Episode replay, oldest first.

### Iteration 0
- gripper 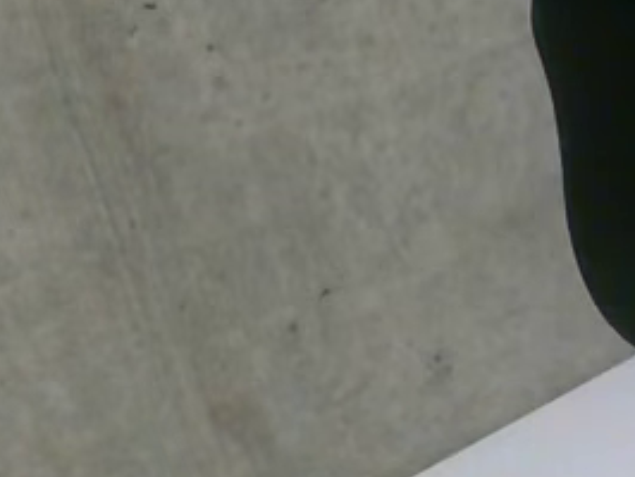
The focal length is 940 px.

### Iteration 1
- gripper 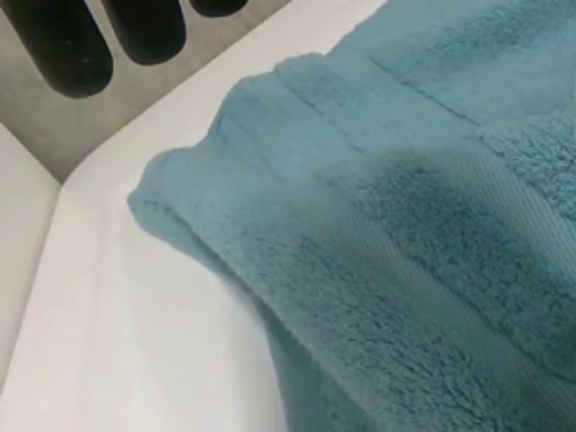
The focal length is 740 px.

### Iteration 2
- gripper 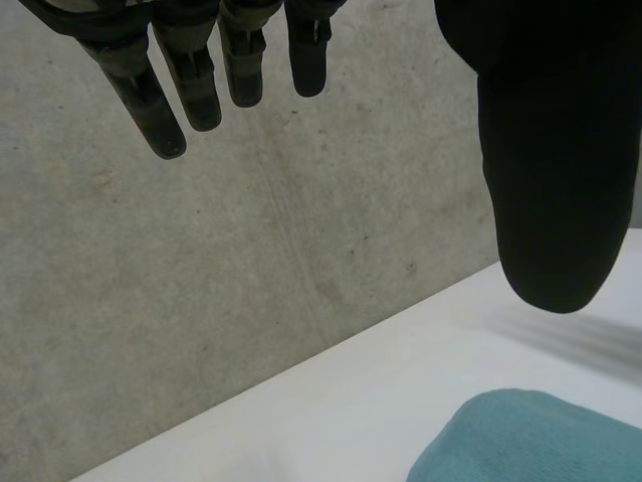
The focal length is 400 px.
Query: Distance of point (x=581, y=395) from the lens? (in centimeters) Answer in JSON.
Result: {"value_cm": 45.5}
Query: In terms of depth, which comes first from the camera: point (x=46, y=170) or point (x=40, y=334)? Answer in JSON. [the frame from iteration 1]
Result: {"value": "point (x=40, y=334)"}
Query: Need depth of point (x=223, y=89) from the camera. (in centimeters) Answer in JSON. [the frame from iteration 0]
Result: {"value_cm": 72.1}
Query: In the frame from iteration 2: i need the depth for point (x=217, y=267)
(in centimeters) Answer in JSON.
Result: {"value_cm": 65.8}
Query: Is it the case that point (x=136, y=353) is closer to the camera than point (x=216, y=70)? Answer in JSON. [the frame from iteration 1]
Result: {"value": true}
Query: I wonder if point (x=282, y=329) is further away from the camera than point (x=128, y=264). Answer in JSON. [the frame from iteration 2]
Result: {"value": true}
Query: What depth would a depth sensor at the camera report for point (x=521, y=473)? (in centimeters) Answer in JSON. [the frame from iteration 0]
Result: {"value_cm": 75.0}
